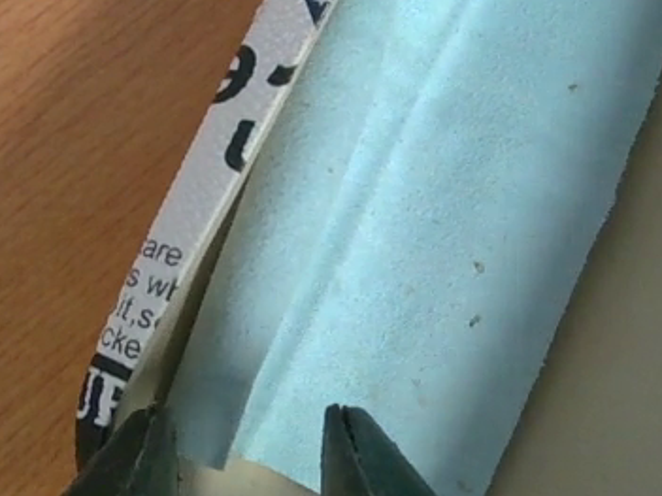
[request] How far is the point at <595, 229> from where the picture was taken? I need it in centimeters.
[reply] About 13.2 cm
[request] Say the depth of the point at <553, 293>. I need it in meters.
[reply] About 0.131 m
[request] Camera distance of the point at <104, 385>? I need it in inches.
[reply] About 3.6 in
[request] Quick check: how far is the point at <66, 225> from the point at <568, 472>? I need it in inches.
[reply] About 3.6 in
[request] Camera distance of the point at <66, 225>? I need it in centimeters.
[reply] About 13.0 cm
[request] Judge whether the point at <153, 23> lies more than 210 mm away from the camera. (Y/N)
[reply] N
